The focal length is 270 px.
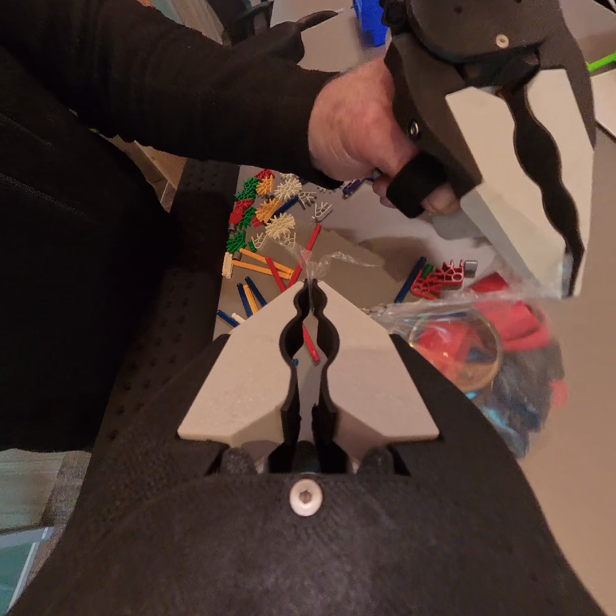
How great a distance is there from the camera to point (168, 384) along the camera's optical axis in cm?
7.6

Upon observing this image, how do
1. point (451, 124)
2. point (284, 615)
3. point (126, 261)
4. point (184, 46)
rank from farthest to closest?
point (126, 261) → point (184, 46) → point (451, 124) → point (284, 615)

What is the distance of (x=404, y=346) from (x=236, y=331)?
0.057 m

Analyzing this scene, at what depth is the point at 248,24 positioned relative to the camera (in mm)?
1761

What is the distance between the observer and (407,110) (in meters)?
0.119

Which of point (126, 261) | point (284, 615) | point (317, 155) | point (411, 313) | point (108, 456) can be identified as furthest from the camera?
point (126, 261)

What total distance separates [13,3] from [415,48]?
0.318 meters

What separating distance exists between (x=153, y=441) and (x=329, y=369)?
0.047 metres

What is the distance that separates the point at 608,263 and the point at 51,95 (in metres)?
0.481

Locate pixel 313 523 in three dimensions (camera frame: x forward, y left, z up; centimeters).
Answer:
(4.6, -0.1, -3.7)

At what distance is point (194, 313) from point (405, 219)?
0.239 metres

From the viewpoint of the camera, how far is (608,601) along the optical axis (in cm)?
13.1

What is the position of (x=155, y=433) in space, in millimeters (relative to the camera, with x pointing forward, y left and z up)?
(64, 35, -29)

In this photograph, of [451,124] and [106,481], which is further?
[451,124]

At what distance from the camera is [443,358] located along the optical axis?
0.135 metres

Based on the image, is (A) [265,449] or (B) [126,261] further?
(B) [126,261]

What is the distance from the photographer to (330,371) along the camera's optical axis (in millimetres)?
80

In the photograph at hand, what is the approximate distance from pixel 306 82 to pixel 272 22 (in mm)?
1419

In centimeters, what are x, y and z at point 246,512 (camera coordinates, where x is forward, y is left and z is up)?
(4.7, 1.1, -3.5)

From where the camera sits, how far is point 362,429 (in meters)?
0.066

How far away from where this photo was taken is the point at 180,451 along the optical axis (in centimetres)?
6.0

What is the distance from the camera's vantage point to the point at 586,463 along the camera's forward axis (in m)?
0.156
